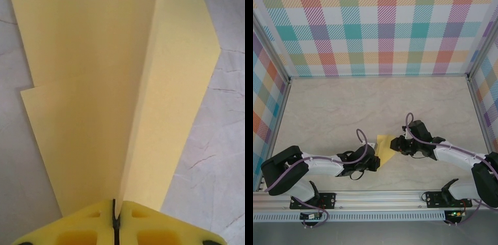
Would the gripper still be short of the wings located at (98, 71) after advancing 7 centimeters in the direction it points? True or false?
=> False.
What's the left-right and up-down distance between where the gripper is pointing and the wings located at (98, 71)?
=> Left by 0.7 centimeters, up by 4.4 centimeters.
